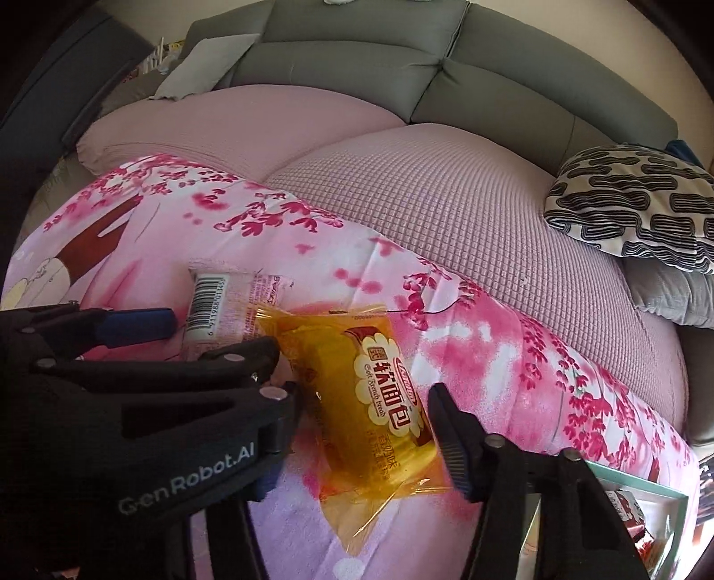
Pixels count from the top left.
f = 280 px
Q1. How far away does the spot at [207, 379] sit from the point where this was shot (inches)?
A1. 2.8

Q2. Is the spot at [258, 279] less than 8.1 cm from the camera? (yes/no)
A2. No

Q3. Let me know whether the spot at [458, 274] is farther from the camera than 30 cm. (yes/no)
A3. No

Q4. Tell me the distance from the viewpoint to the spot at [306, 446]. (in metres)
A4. 0.119

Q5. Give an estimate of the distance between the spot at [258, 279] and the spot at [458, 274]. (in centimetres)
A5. 15.4

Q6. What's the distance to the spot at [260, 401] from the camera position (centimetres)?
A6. 6.7

